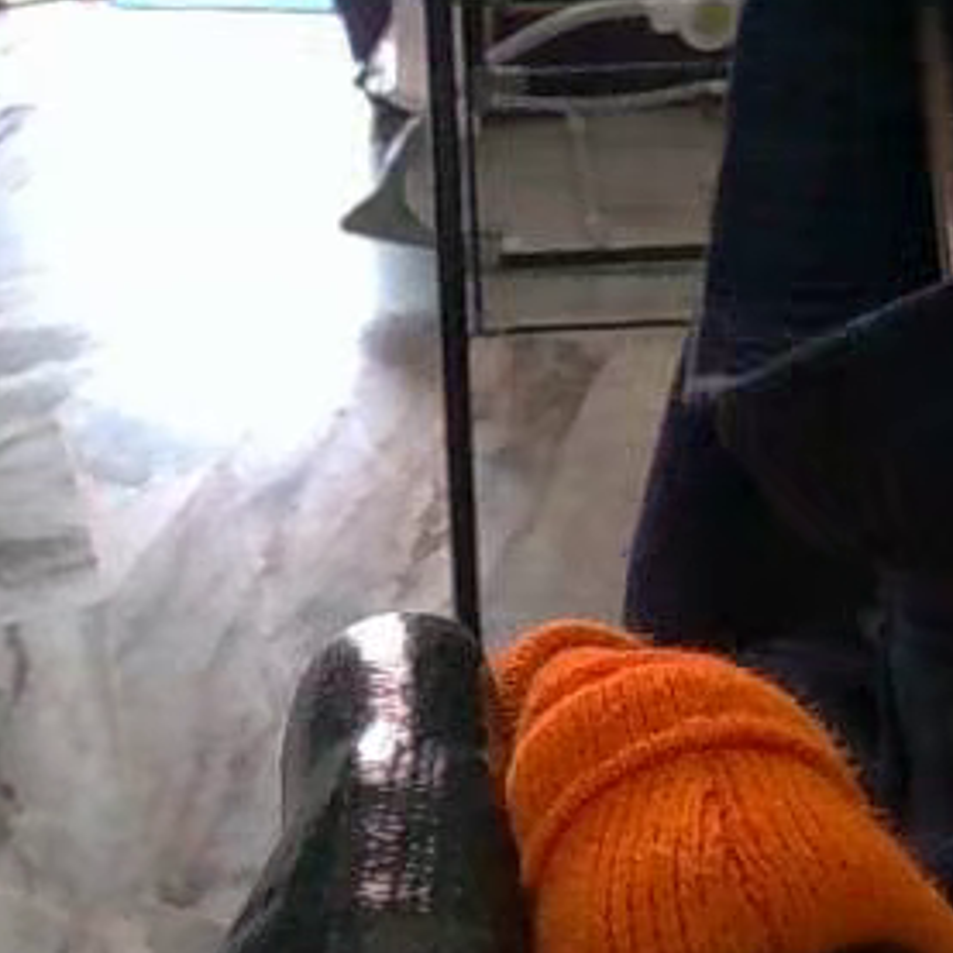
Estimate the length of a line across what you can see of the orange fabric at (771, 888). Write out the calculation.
True size ≈ 1.7 cm
Endpoints: (536, 914), (919, 873)
Apparent size = sqrt((919 - 536)^2 + (914 - 873)^2) = 385 px
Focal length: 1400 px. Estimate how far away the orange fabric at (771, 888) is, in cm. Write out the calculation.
Distance = focal length * true size / apparent size = 1400 * 1.7 / 385 = 6.2 cm
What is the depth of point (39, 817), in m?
1.033
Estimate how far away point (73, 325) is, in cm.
152.9
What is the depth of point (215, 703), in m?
1.111
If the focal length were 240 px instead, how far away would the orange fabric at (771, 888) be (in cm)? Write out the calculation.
Distance = focal length * true size / apparent size = 240 * 1.7 / 385 = 1.1 cm
